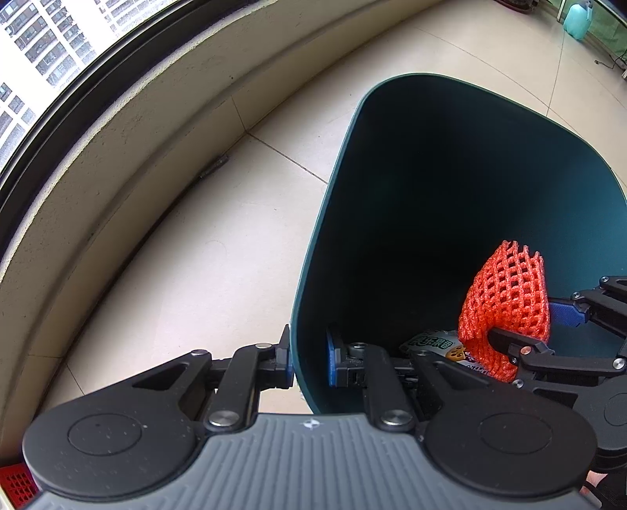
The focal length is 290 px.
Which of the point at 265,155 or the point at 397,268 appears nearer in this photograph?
the point at 397,268

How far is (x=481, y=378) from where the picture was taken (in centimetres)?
7.7

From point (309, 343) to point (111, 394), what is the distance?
0.081 m

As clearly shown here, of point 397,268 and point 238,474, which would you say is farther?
point 397,268

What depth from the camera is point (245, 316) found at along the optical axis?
37.1cm

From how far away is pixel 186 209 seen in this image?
41.4 cm

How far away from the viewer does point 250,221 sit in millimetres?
402

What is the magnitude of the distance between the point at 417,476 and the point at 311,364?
7.6 centimetres

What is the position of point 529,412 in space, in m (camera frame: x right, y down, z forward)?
(0.059, 0.039, 0.053)

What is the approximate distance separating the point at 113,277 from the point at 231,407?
45.0cm

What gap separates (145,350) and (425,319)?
1.244ft

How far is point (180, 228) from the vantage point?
40.6 centimetres

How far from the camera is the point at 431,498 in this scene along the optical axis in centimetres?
3.7

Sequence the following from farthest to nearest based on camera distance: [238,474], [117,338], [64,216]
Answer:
[117,338] → [64,216] → [238,474]

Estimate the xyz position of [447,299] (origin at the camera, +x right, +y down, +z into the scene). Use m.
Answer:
(0.153, 0.035, 0.295)

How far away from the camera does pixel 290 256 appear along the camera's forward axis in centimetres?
38.6

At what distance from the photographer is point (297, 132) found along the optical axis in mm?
436

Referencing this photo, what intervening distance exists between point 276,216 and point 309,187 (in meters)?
0.064

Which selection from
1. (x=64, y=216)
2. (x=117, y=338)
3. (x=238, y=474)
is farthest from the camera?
(x=117, y=338)

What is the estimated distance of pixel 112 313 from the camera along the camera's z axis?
1.252 feet

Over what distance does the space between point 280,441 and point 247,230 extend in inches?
14.36

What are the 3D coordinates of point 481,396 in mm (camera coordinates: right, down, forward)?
(49, 36, 65)

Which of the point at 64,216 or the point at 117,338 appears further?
the point at 117,338
